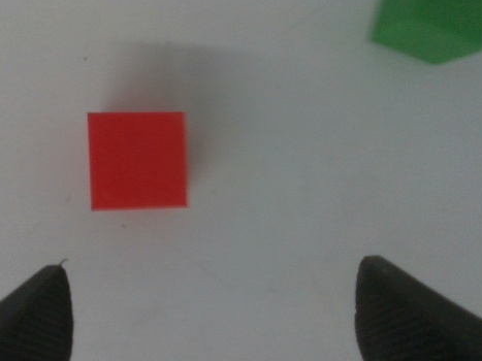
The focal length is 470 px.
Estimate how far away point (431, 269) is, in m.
0.316
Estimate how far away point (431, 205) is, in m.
0.315
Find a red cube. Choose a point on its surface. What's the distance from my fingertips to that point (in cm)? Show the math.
Where the fingertips would meet: pixel (217, 290), depth ≈ 11.9 cm
Red cube: pixel (137, 159), depth ≈ 23.9 cm
Forward = object depth - fingertip depth = 23.9 - 11.9 = 12.0 cm
Right of the fingertips ≈ -3.7 cm
Down from the fingertips ≈ -3.8 cm
Straight-line distance = √(forward² + right² + down²) = √(12.0² + (-3.7)² + (-3.8)²) = 13.1 cm
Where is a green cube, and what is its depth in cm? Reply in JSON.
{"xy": [436, 20], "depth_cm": 26.1}
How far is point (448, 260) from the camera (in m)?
0.318
